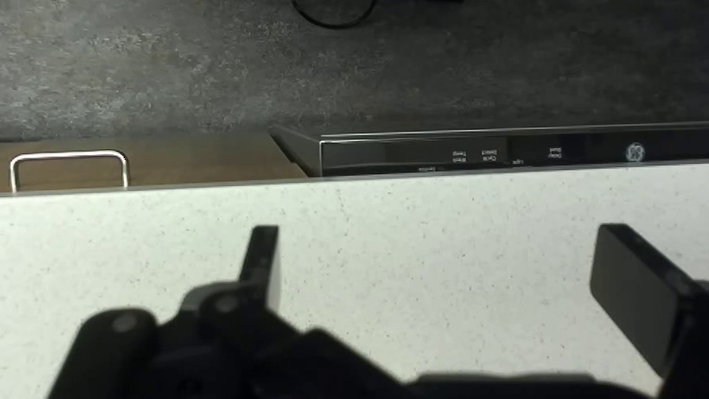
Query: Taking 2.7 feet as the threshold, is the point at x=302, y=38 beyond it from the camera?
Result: yes
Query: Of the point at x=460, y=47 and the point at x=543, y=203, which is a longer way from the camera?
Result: the point at x=460, y=47
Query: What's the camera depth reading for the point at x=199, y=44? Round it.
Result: approximately 4 feet
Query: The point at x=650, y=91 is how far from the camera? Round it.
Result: approximately 5 feet
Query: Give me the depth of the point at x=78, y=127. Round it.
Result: approximately 4 feet
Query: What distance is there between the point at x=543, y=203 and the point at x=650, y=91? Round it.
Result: approximately 4 feet
